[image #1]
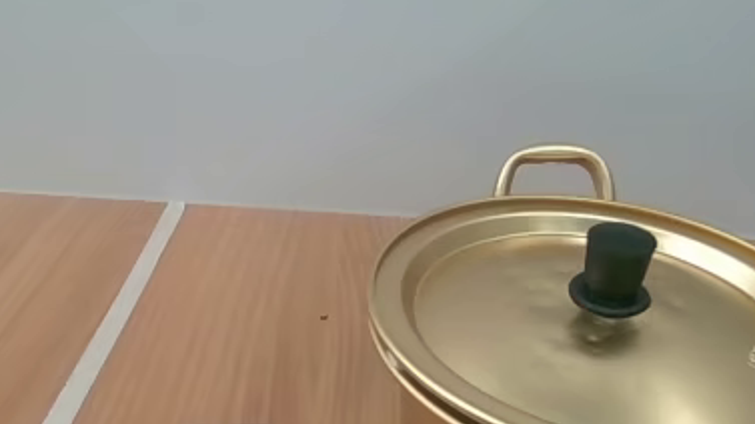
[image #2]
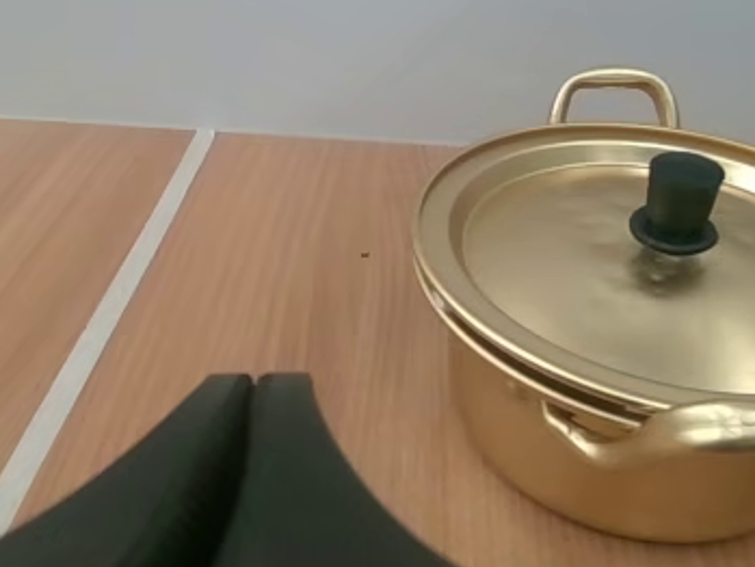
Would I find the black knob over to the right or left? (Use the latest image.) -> Right.
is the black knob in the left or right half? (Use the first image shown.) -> Right.
